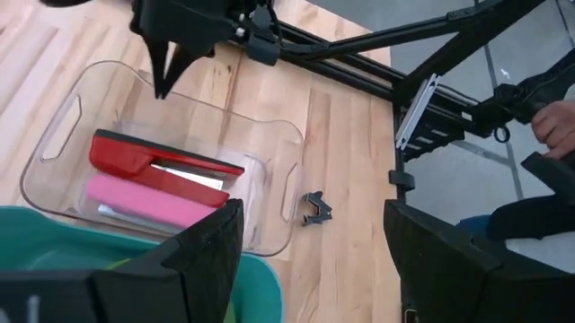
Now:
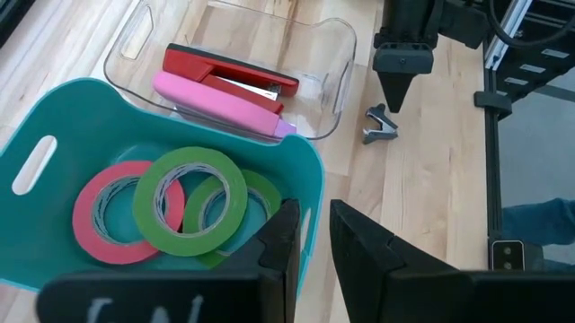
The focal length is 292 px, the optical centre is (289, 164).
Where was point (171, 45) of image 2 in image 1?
[100, 131]
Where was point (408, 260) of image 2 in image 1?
on the gripper
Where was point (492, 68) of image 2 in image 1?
[401, 148]
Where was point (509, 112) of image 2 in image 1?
[413, 188]
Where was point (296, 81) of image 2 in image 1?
[243, 169]
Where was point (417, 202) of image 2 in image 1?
[348, 279]
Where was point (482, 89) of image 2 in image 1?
[394, 167]
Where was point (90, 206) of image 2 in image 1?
out of view
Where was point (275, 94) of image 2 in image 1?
[219, 182]
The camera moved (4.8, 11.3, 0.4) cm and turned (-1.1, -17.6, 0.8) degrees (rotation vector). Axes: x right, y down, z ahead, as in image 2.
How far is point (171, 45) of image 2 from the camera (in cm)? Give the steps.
Same point in image 1: (100, 131)
Lens distortion: small
Corrected for the turn = (100, 131) rotated by (1.1, 17.6, -0.8) degrees = (208, 132)
Parallax in y = 132 − 45 = 87 px
Pixels from centre = 132 − 164 = -32 px
Depth = (focal length × move down − pixels from centre × move ahead) ÷ parallax = (292 × 11.3 − (-32) × 0.4) ÷ 87 = (3299.6 − (-12.8)) ÷ 87 = 3312.4 ÷ 87 = 38.1 cm
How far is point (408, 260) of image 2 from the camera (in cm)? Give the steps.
Same point in image 1: it moves with the camera, so can't triangulate
Depth by eye ≈ 6.2 cm
